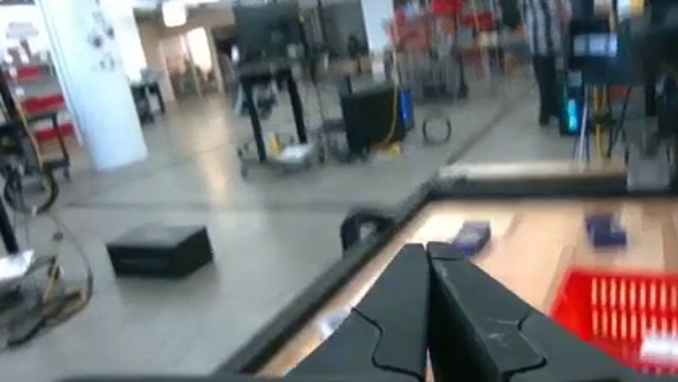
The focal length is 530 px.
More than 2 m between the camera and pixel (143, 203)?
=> yes
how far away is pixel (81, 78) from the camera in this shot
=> The photo places pixel (81, 78) at a depth of 5.24 m.
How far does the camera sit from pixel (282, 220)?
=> Relative to the camera, pixel (282, 220) sits at a depth of 3.34 m.
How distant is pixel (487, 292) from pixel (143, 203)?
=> Pixel (487, 292) lies at a distance from pixel (143, 203) of about 4.58 m.
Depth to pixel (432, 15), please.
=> Seen from the camera, pixel (432, 15) lies at a depth of 5.07 m.
